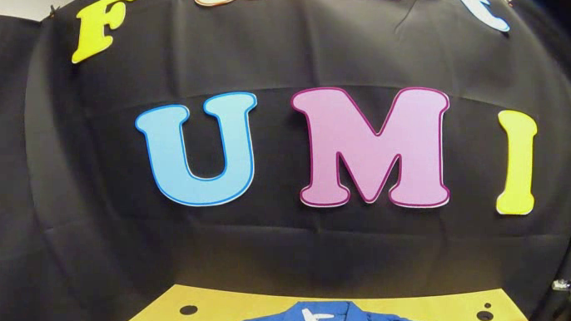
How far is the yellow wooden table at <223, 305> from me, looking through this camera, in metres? Its depth is about 0.667 metres.
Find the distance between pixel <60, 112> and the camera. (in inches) Pixel <60, 112> sits about 27.1 inches away.
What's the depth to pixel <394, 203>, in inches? Close to 23.0 inches.
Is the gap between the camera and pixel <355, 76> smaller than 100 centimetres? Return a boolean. true
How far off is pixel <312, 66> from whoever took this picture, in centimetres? Looks like 63.0 centimetres.
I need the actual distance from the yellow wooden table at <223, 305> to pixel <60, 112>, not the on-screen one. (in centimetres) Just about 94.9 centimetres.
